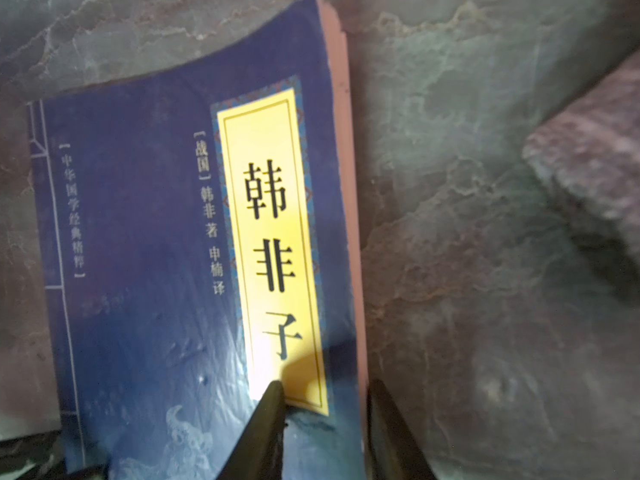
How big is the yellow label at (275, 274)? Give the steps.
True size ≈ 9.3 cm
Endpoints: (255, 100), (290, 403)
Size in the image = √((290 - 255)² + (403 - 100)²) = 305 px
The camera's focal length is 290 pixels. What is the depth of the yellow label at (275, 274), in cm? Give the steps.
Depth = focal length × true size / size in the image = 290 × 9.3 / 305 = 8.8 cm
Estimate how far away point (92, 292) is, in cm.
12.5
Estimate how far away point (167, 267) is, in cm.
11.2
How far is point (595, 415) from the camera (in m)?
0.09
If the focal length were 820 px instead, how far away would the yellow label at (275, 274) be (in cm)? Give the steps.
Depth = focal length × true size / size in the image = 820 × 9.3 / 305 = 25.0 cm
